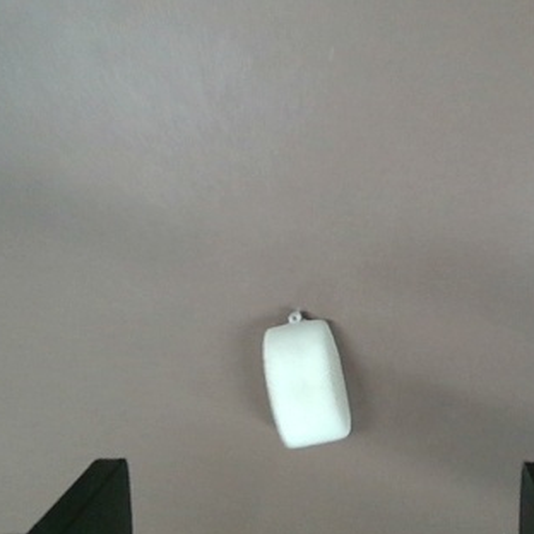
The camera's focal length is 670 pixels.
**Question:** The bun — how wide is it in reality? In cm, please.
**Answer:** 3.9

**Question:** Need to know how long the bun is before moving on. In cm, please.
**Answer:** 7.0

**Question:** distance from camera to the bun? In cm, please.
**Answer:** 33.5

